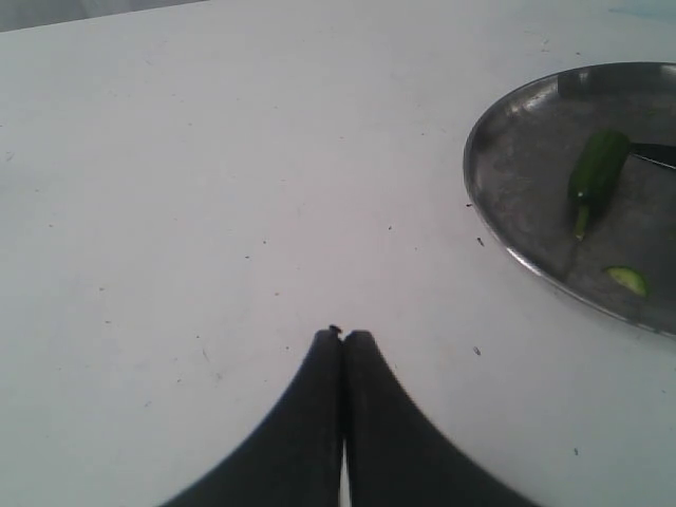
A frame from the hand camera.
Of the plate at pixel x=496, y=227 and the surface at x=114, y=407, the one in front from the camera's view is the surface at x=114, y=407.
The distance between the camera and the slice at pixel x=627, y=279 comes out to 27.1 cm.
For the vegetable at pixel x=595, y=174 versus the surface at x=462, y=339, closer to the camera is the surface at x=462, y=339.
From where the picture was taken, the surface at x=274, y=355 is about 26.2 cm away.
The surface at x=569, y=425 sits 22.2 cm from the camera.
The distance between the camera and the surface at x=519, y=94 comes out to 39.4 cm.
